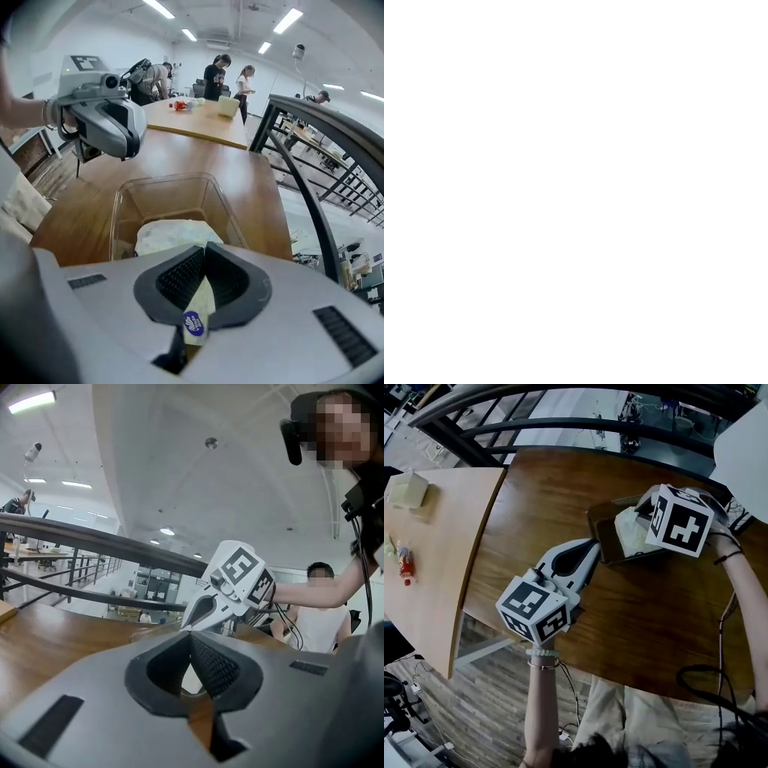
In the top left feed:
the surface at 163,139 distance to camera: 43 centimeters
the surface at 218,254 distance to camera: 9 centimeters
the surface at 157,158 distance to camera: 34 centimeters
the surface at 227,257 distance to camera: 8 centimeters
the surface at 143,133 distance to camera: 11 centimeters
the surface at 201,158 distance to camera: 36 centimeters
